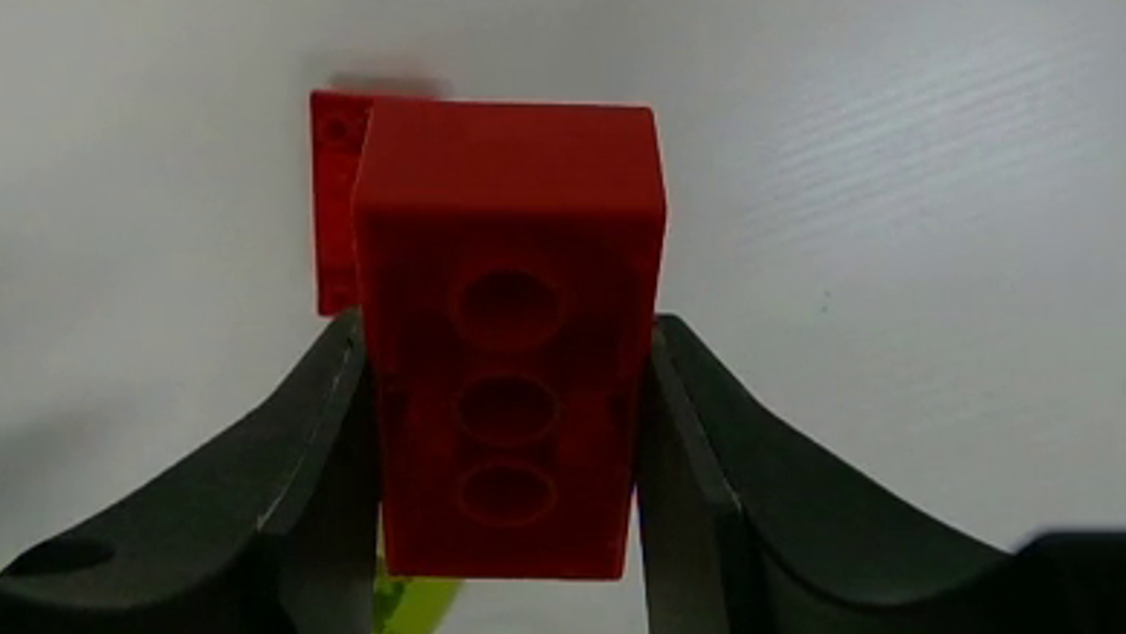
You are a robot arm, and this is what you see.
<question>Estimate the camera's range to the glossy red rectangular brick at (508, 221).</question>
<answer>It's roughly 4.6in from the lens.</answer>
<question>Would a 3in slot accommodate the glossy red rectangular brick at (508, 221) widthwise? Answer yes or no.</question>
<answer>yes</answer>
